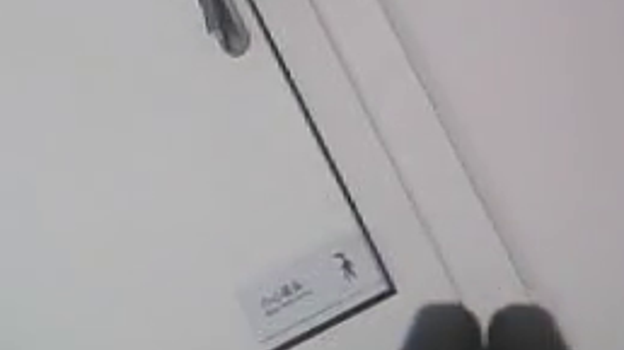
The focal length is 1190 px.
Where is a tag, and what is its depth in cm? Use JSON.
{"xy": [325, 283], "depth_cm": 87.1}
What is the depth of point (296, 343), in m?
0.870
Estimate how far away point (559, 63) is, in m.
0.884
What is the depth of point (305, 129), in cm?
88.8
